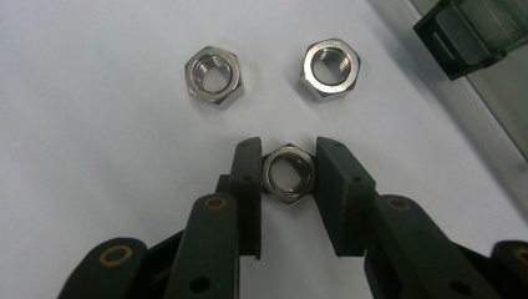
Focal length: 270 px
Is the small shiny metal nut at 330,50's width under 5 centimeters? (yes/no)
yes
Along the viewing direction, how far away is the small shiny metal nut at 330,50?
10.3 centimeters
